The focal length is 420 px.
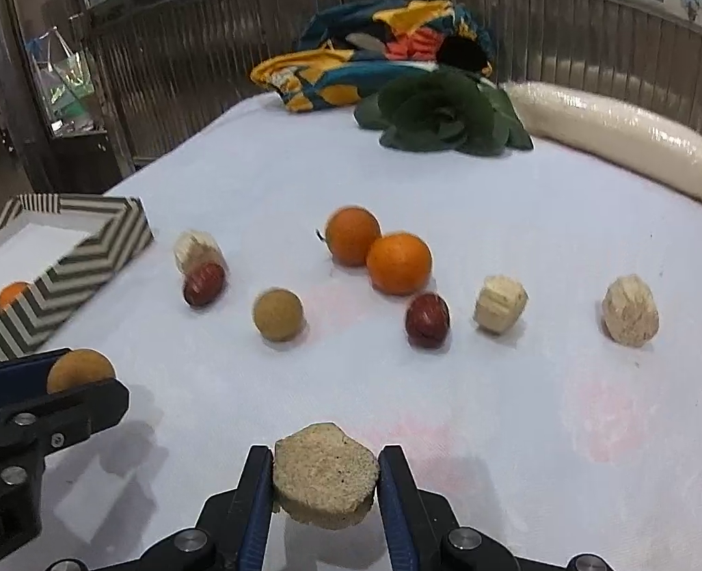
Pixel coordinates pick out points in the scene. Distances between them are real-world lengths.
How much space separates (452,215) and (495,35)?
0.449m

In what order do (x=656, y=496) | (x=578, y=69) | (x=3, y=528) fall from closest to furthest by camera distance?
(x=3, y=528) → (x=656, y=496) → (x=578, y=69)

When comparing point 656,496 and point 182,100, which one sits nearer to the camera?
point 656,496

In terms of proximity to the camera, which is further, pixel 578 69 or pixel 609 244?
pixel 578 69

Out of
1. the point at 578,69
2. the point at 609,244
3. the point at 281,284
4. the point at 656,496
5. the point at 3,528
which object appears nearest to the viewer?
the point at 3,528

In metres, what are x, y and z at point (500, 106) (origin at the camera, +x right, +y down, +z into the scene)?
(0.153, -0.188, 0.388)

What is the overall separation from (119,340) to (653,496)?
0.275 meters

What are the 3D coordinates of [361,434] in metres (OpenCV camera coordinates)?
(0.005, 0.058, 0.159)

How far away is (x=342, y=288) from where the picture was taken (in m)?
0.229

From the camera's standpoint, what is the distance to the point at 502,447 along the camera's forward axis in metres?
0.150

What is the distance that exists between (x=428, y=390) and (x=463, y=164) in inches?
9.61

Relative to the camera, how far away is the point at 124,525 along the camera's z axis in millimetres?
126

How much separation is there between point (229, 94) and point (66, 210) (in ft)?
2.064

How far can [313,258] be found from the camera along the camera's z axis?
0.253m

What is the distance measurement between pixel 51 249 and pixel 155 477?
265 millimetres

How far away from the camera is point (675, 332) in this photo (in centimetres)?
19.2

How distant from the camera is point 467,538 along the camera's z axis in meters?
0.071

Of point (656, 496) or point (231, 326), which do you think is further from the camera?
point (231, 326)

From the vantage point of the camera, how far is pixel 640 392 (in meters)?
0.164

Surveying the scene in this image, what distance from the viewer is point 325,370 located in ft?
0.607

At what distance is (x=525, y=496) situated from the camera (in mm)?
133

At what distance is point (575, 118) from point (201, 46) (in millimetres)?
760

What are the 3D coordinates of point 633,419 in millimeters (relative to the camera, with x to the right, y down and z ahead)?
(130, 54, 153)
